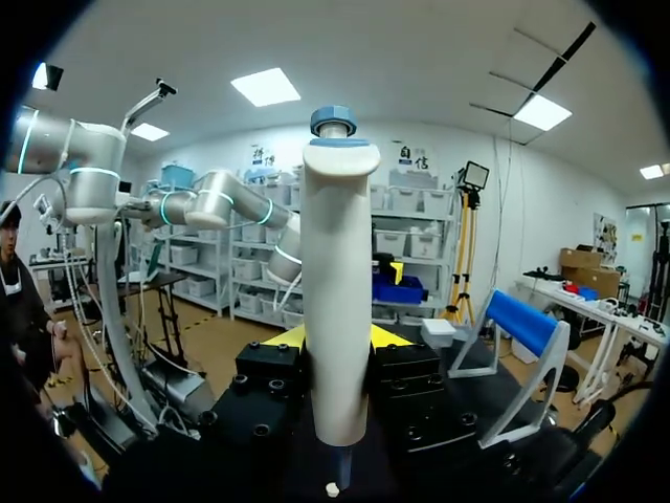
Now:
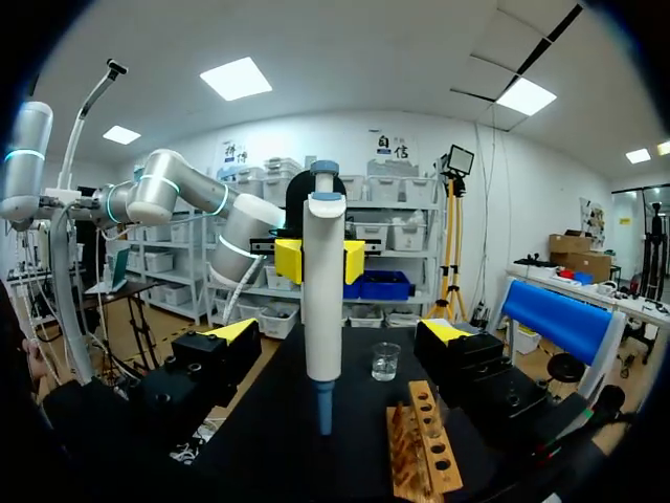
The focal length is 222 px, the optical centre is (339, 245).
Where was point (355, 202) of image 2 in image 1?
[377, 211]
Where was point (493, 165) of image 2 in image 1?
[508, 178]
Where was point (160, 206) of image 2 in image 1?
[219, 217]
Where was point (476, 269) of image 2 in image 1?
[487, 279]
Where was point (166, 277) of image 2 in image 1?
[192, 270]
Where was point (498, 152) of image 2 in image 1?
[514, 165]
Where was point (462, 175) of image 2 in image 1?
[477, 189]
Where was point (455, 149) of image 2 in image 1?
[471, 165]
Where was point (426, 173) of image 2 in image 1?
[444, 185]
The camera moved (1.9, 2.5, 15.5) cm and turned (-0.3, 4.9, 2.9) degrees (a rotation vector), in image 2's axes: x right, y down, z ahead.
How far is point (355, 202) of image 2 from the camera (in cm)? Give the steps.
Match in image 1: (377, 211)
Lens distortion: small
Without the rotation = (377, 211) rotated by (0.3, -4.9, -2.9) degrees = (356, 209)
Disparity in y = 209 - 202 = 7 px, too small to triangulate
Depth: about 185.7 cm
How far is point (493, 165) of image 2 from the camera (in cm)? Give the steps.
Match in image 1: (508, 178)
Lens distortion: too large to triangulate
Depth: about 222.5 cm
